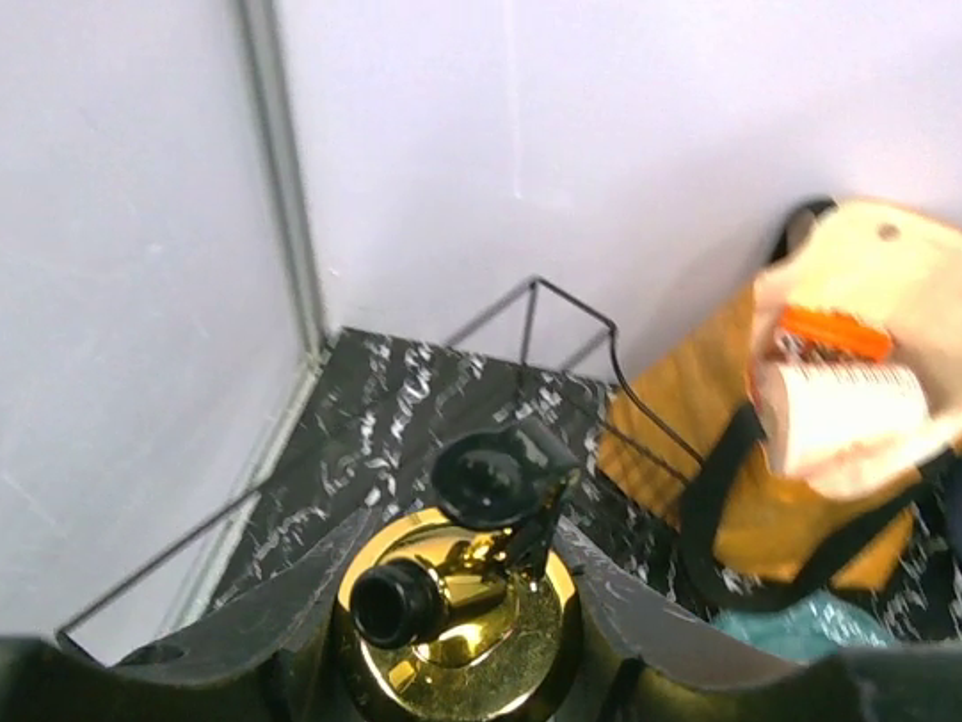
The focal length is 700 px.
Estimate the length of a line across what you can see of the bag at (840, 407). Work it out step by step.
Physical span ~ 19.5 cm
Edge pixels: (731, 299), (926, 492)
Span in pixels = sqrt((926 - 731)**2 + (492 - 299)**2) = 274 px
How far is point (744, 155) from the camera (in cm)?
58.8
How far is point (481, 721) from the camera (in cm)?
10.6
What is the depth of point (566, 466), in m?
0.11
